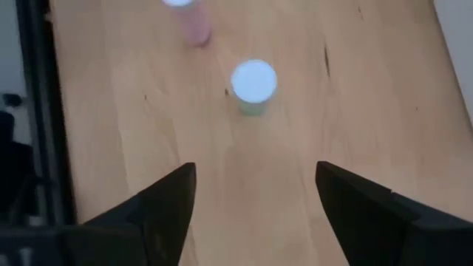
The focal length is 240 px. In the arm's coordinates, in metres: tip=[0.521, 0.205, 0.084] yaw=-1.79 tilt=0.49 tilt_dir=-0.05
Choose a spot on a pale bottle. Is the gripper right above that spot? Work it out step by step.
Pale bottle: at (253, 85)
Where the gripper would land: (258, 169)
Offset right in the picture: about -0.003 m
Offset up in the picture: about 0.049 m
Picture right, in the arm's axes = (cos(yaw), sin(yaw)) = (cos(-1.79), sin(-1.79)) = (-0.217, -0.976)
Picture up, in the arm's axes = (-sin(yaw), cos(yaw)) = (0.976, -0.217)
Move = offset right * picture right + offset up * picture up = -0.003 * (-0.217, -0.976) + 0.049 * (0.976, -0.217) = (0.048, -0.008) m
New position = tip + move = (0.521, 0.205) + (0.048, -0.008) = (0.569, 0.197) m
Distance to move = sqrt(0.048^2 + (-0.008)^2) = 0.049 m
Lined up (within 0.02 m)? 0.049 >= 0.02, so no
